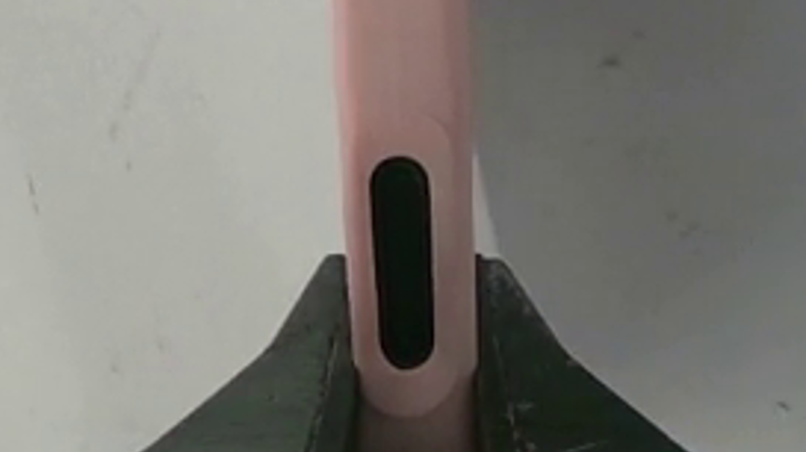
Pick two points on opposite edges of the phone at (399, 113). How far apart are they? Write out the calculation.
Physical size ≈ 1.2 cm
Edge pixels: (341, 114), (471, 112)
Size in the image = √((471 − 341)² + (114 − 112)²) = 130 px
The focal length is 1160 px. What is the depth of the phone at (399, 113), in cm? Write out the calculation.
Depth = focal length × physical size ÷ size in the image = 1160 × 1.2 ÷ 130 = 10.7 cm
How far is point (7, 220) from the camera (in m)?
0.287
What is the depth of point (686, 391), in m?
0.179
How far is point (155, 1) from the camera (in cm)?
23.5
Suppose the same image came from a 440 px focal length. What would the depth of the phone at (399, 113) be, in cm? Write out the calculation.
Depth = focal length × physical size ÷ size in the image = 440 × 1.2 ÷ 130 = 4.1 cm
